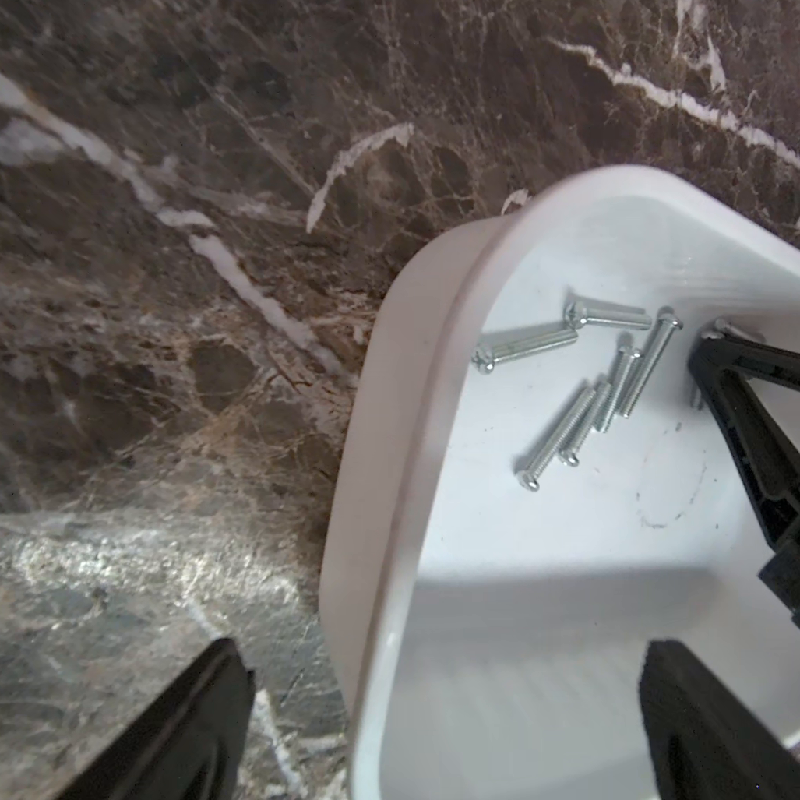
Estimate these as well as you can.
Relative to the jaws, the side-to-side position of the screw near column 528, row 474 is 29 mm to the right.
The along-axis distance from the fingertips to the screw near column 528, row 474 works out to 92 mm.
